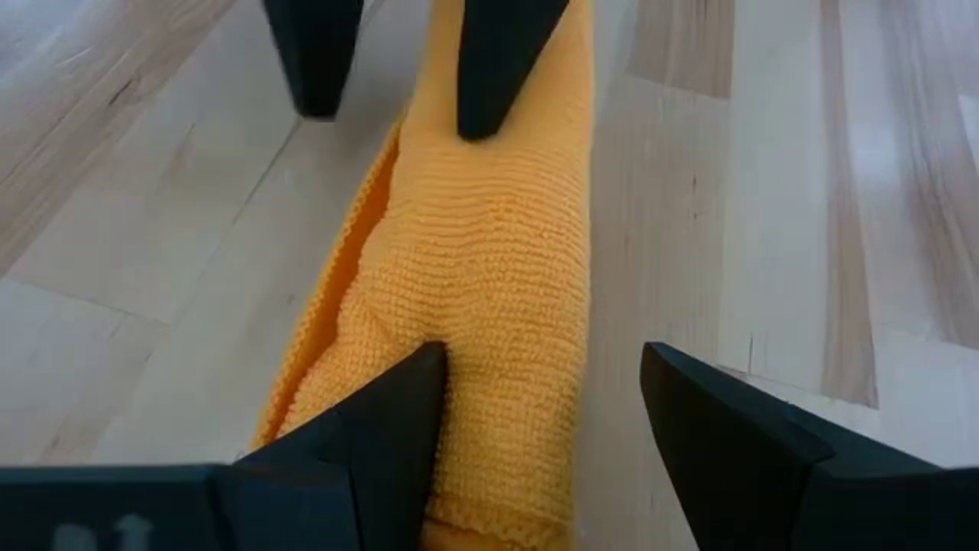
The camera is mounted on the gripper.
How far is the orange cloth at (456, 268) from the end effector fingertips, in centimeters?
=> 2.8 cm
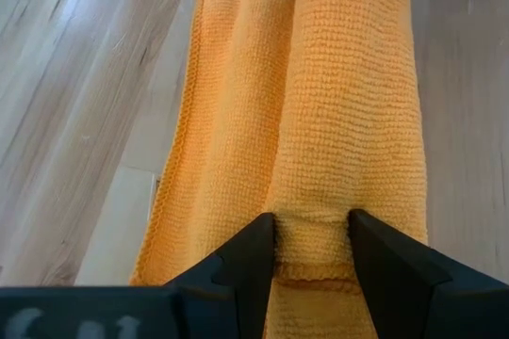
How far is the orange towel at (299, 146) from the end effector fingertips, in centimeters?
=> 2.9 cm
